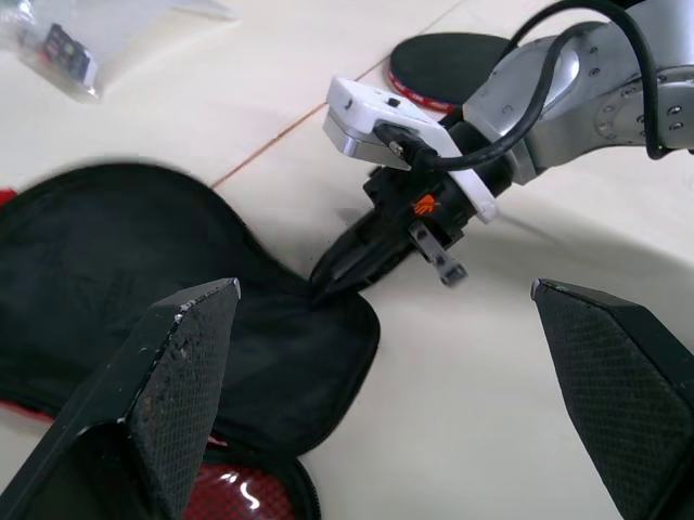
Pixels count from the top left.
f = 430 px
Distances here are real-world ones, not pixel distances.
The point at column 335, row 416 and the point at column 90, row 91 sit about 0.36 m from each other.
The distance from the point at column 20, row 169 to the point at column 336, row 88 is 0.27 m.
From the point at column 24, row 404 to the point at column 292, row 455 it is 0.14 m.
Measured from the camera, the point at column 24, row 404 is 0.21 m away.
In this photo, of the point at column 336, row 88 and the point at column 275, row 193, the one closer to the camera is the point at column 336, row 88.
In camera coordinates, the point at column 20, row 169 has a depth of 0.32 m.
